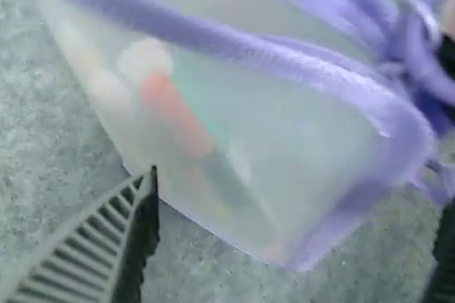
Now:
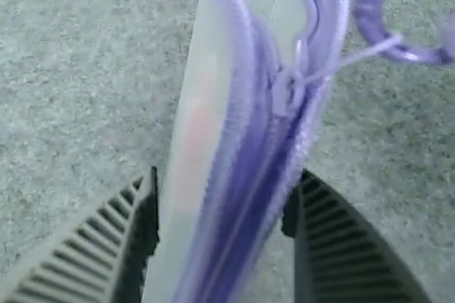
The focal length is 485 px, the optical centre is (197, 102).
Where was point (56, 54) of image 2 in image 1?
out of view
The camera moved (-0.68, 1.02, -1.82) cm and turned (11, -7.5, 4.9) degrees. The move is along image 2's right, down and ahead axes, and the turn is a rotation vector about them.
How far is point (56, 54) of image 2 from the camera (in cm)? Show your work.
Same point in image 1: out of view, so can't triangulate
Estimated depth ≈ 38.9 cm
